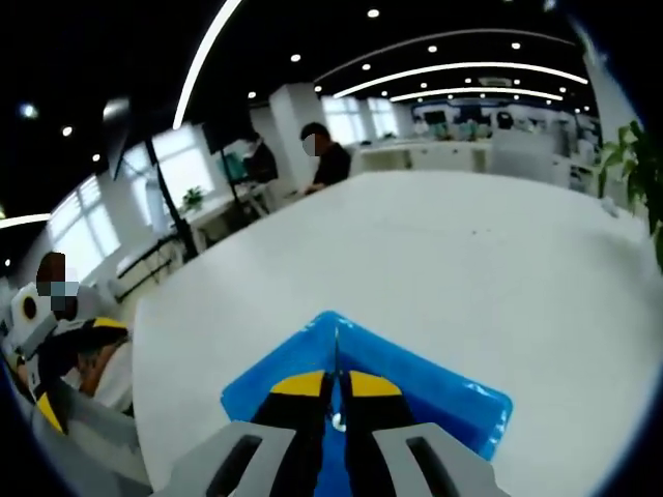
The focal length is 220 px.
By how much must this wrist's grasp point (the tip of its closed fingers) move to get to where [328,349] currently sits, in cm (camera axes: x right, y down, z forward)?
(-0.9, 1.8, 7.0)

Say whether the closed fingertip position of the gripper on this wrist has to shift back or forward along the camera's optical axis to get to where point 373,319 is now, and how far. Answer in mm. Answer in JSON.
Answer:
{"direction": "forward", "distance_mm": 116}

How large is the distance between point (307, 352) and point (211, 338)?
0.602 feet

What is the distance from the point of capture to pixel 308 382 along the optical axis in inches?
3.40

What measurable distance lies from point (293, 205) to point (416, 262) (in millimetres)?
621

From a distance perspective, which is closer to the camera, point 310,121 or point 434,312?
point 434,312

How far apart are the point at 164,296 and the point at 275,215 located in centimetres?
47.1

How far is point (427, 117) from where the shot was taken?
3.871 metres

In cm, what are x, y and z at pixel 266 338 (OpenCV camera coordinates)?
(-8.5, 9.2, 25.5)

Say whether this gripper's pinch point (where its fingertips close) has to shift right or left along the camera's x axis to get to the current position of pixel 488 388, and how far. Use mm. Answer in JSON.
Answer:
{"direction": "right", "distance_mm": 86}

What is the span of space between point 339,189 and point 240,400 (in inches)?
32.46

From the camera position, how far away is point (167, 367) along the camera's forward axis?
231 millimetres

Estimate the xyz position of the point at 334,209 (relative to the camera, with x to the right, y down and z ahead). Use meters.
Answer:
(-0.002, -0.161, 0.630)

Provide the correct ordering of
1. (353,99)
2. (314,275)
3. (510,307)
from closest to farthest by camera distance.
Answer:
(510,307) < (314,275) < (353,99)

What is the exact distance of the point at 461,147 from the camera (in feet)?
5.901

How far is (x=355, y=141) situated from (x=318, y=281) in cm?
534.7

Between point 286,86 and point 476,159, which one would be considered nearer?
point 476,159

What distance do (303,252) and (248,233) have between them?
1.066ft

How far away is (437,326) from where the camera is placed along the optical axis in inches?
8.11

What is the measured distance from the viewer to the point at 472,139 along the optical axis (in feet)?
11.608

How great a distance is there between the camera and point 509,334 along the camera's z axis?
16.2cm

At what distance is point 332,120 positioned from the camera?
4256mm

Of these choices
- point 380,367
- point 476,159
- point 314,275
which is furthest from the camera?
point 476,159

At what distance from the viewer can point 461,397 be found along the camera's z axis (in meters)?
0.104

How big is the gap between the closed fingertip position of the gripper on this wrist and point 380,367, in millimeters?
51

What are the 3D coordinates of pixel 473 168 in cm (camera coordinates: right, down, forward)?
(149.9, -103.8, 185.5)
